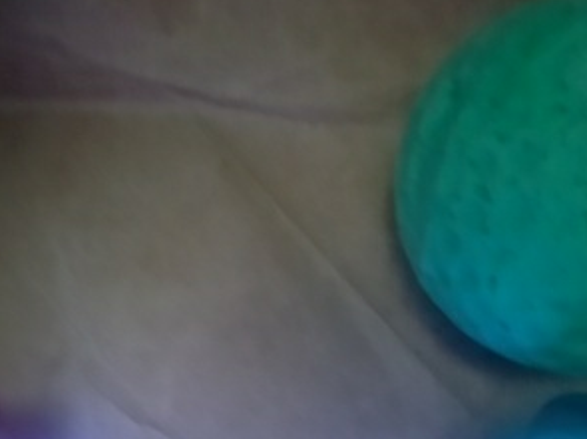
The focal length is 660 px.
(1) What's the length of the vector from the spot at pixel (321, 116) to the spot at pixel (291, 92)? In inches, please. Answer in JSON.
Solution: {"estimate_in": 0.2}
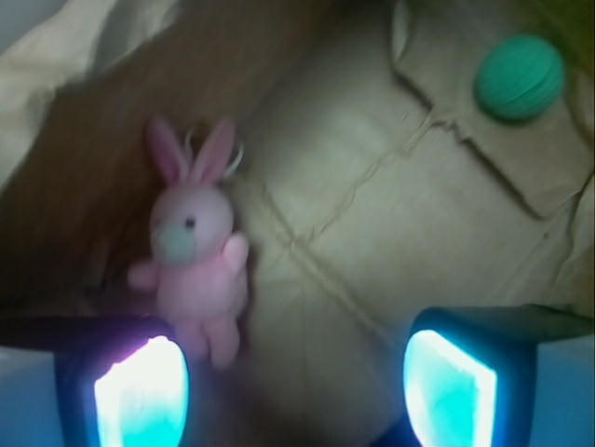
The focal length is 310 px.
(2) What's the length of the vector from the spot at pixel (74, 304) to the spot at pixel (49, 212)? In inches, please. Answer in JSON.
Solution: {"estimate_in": 2.1}
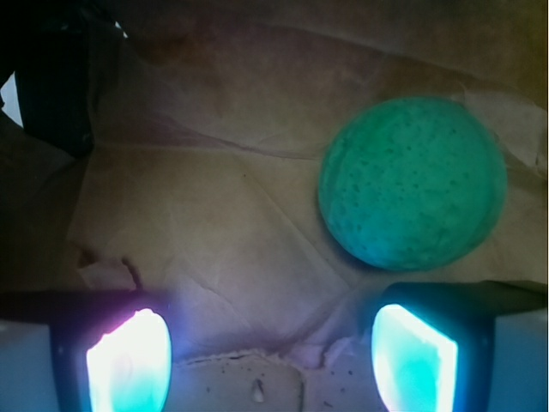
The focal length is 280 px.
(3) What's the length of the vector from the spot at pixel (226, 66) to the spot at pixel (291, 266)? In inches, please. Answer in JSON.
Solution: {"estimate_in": 2.2}
